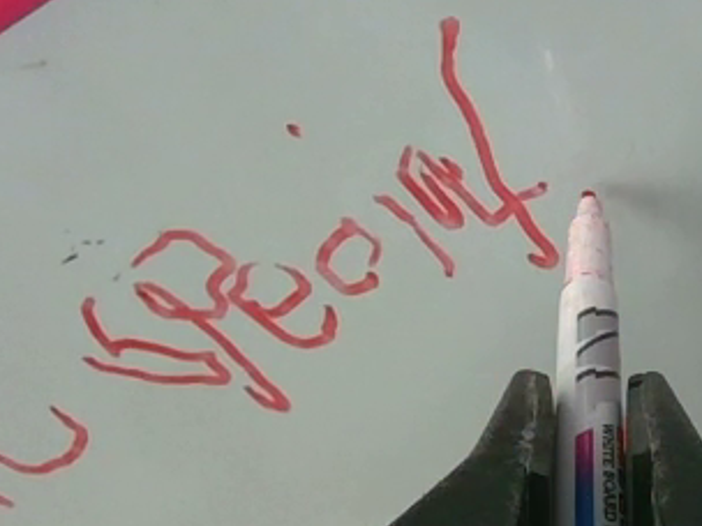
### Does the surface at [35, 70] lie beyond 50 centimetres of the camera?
No.

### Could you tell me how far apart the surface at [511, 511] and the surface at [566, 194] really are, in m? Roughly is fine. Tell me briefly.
The real-world distance between the surface at [511, 511] and the surface at [566, 194] is approximately 0.11 metres.

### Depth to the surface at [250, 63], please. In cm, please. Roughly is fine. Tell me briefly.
Along the camera's viewing axis, the surface at [250, 63] is 19 centimetres out.

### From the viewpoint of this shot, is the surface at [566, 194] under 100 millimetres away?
No.

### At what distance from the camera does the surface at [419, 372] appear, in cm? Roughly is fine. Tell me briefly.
Looking through the camera, the surface at [419, 372] is about 23 centimetres away.

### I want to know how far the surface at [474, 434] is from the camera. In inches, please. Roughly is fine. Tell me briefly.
From the viewpoint of this photo, the surface at [474, 434] is 9 inches away.

